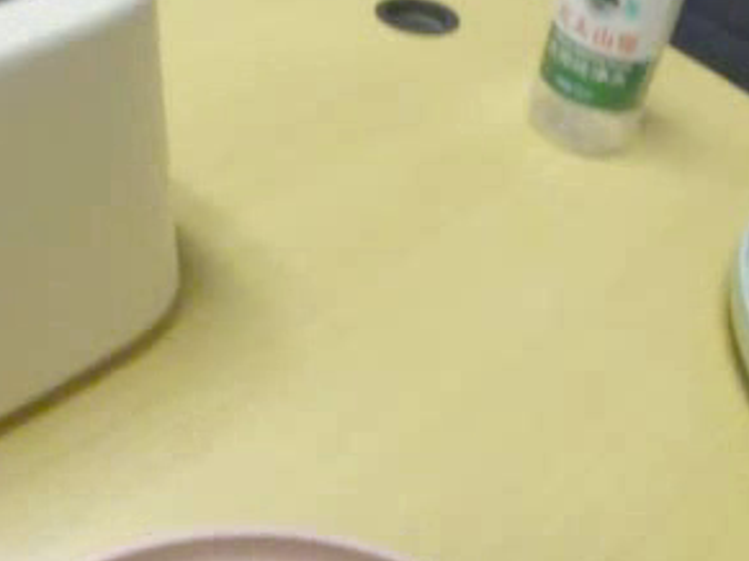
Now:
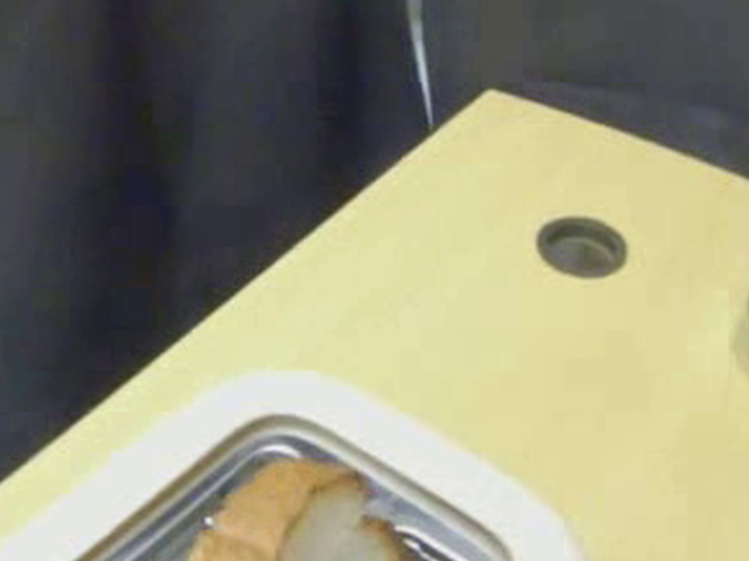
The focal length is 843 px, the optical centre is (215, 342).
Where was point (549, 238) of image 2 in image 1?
[391, 7]
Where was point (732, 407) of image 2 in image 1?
[511, 145]
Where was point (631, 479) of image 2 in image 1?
[370, 173]
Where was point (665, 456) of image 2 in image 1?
[412, 166]
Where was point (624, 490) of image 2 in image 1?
[358, 178]
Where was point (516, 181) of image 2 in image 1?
out of view
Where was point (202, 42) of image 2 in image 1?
out of view
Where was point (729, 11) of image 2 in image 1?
out of view
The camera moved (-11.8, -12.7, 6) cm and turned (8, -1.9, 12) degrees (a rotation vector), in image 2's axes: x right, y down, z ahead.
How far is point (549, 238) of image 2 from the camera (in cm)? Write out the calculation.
In image 1: (391, 7)
Lens distortion: too large to triangulate
Depth ≈ 47.9 cm
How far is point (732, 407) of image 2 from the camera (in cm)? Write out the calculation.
In image 1: (511, 145)
Lens distortion: too large to triangulate
Depth ≈ 36.9 cm
